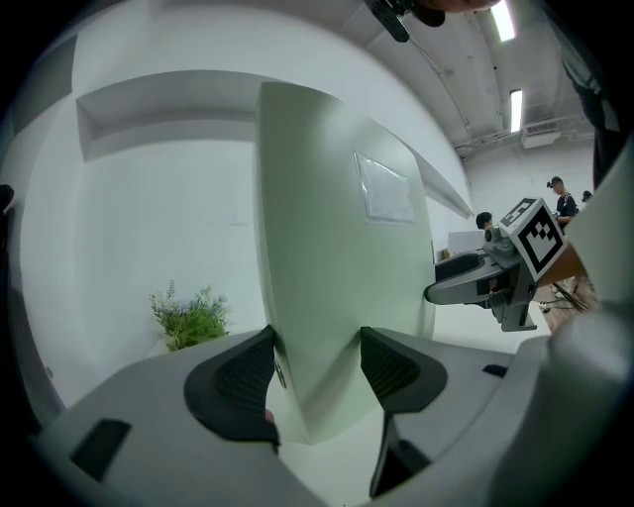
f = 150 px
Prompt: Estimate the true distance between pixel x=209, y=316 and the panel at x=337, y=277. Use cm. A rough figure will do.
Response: 34

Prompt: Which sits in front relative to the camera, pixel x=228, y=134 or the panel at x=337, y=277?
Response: panel at x=337, y=277

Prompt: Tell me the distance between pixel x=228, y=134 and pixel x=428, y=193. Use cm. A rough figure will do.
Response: 149

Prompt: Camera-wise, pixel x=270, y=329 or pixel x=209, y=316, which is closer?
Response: pixel x=270, y=329

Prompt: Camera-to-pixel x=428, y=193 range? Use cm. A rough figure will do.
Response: 110

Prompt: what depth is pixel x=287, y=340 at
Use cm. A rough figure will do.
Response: 8

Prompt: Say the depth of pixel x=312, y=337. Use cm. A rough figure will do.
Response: 8

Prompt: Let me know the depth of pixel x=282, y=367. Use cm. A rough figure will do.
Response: 8

